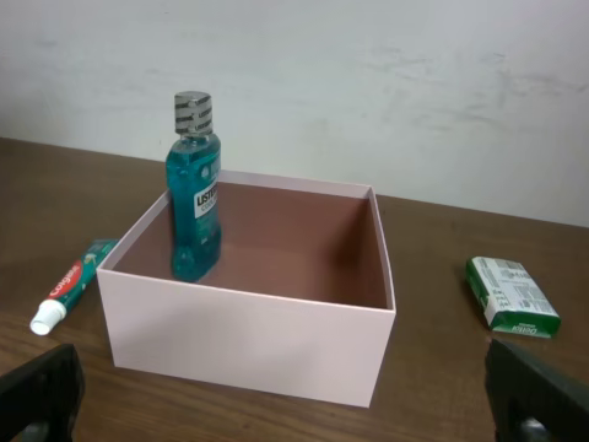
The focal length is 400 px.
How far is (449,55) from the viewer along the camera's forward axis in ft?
1.707

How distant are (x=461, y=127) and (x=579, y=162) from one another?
16.2 cm

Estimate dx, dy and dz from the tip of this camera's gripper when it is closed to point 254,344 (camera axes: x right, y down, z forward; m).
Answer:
(-0.021, 0.047, 0.168)

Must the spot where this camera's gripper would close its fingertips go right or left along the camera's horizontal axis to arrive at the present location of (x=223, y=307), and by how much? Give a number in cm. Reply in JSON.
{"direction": "left", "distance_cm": 3.9}

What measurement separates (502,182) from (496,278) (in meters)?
0.236

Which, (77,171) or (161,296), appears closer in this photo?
(161,296)

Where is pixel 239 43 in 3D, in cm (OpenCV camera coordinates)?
(-7.8, -25.2, 56.1)

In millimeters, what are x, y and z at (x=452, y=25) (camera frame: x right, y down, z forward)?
(196, -244, 504)

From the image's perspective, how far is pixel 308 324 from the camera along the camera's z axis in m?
0.249

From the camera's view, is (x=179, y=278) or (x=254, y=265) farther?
(x=254, y=265)

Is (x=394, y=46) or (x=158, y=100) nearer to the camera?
(x=394, y=46)

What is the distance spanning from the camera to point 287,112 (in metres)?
0.594

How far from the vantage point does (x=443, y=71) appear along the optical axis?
530 mm

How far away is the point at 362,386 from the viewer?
0.905 ft

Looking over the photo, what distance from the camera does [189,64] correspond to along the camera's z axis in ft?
1.927

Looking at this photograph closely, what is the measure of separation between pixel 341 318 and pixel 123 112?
0.560 meters

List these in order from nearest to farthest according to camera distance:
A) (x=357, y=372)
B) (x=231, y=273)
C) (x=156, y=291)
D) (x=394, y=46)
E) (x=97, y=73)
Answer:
(x=156, y=291), (x=357, y=372), (x=231, y=273), (x=394, y=46), (x=97, y=73)

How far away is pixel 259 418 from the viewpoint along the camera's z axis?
272mm

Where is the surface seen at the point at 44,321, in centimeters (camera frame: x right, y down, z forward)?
(-20.0, 8.0, 30.6)

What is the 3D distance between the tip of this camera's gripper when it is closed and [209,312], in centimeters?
16.6

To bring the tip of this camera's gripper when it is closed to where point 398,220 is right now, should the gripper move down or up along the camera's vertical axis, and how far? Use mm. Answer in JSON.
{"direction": "up", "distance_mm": 35}

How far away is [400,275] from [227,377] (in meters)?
0.230

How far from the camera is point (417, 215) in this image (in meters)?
0.572

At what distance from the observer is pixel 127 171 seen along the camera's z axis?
2.020ft

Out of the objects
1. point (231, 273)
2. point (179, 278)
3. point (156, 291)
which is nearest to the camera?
point (156, 291)

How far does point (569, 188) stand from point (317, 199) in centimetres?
39.5

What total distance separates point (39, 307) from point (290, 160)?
16.10 inches
